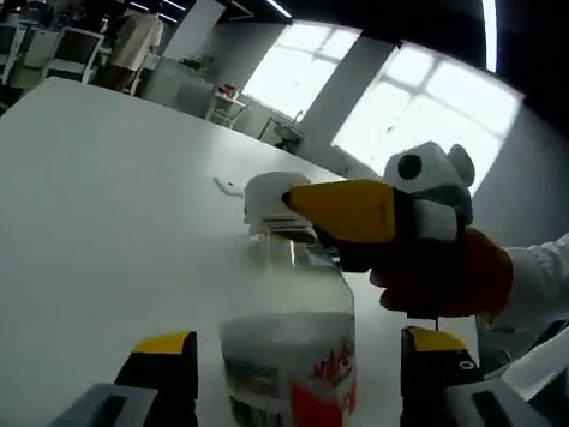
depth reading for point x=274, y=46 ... 403 cm
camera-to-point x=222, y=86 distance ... 340 cm
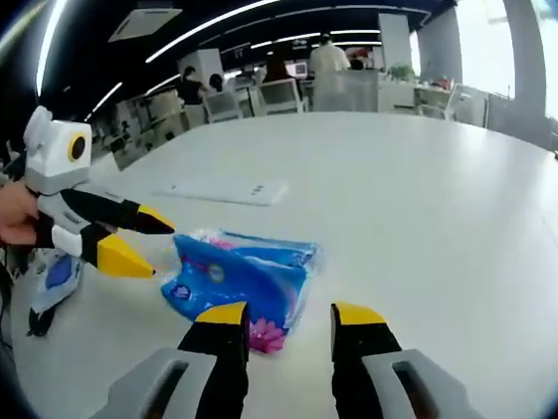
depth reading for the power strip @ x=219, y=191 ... 33 cm
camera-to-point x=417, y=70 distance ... 344 cm
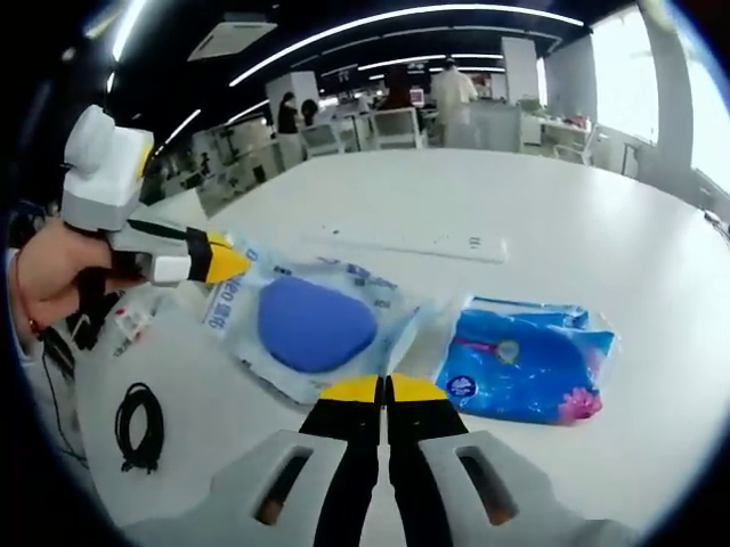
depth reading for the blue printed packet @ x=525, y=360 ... 14 cm
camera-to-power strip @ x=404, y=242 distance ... 31 cm
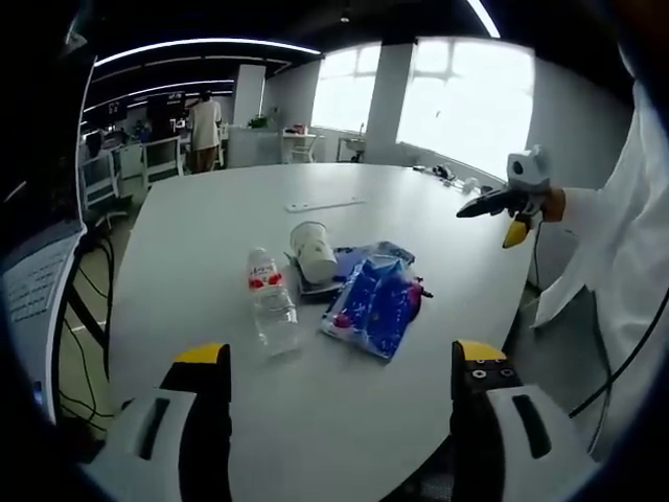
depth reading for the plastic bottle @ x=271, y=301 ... 25 cm
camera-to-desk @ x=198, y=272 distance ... 33 cm
